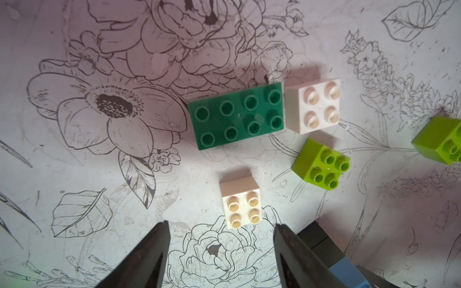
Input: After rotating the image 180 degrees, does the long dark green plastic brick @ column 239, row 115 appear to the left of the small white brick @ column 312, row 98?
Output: no
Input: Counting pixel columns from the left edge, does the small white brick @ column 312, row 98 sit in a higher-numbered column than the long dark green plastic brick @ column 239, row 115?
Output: yes
